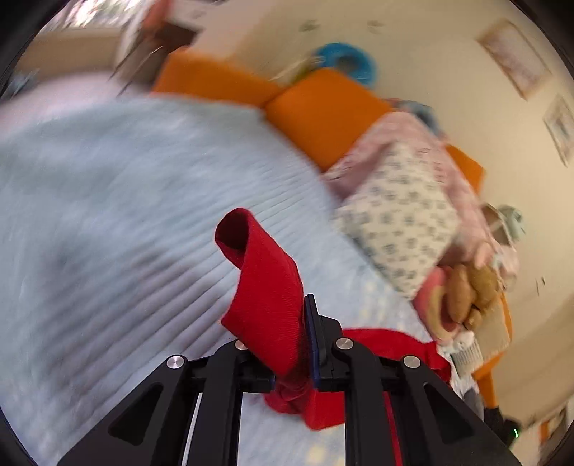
Depth-wise, the point at (x=131, y=364) or the point at (x=310, y=271): which comes first? point at (x=131, y=364)
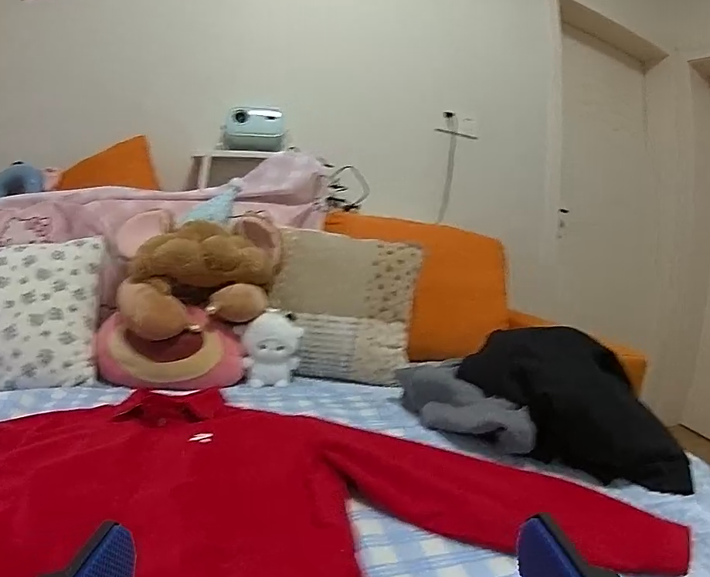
Depth-wise, the point at (x=543, y=168) or the point at (x=673, y=292): which comes first? point at (x=543, y=168)
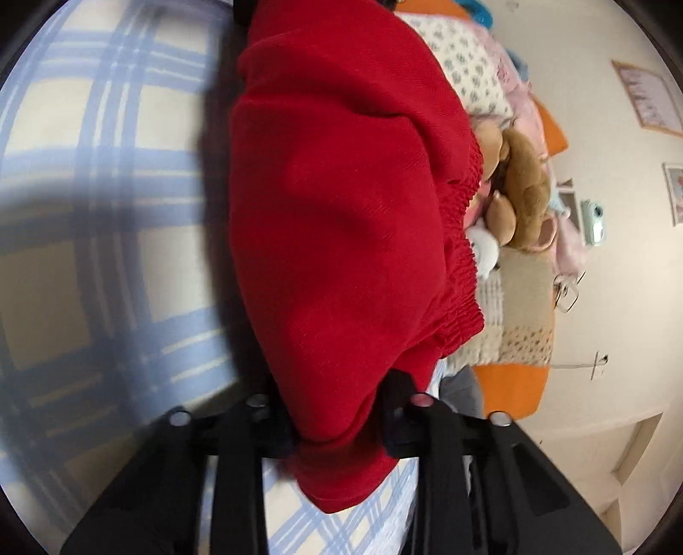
Depth-wise, the point at (x=541, y=376) or the point at (x=485, y=257): which comes first? point at (x=485, y=257)
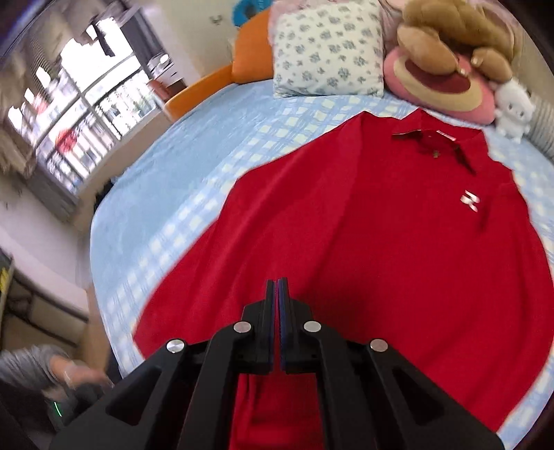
Depth-wise, the point at (x=375, y=208) or the point at (x=221, y=149): which comes first? point at (x=375, y=208)
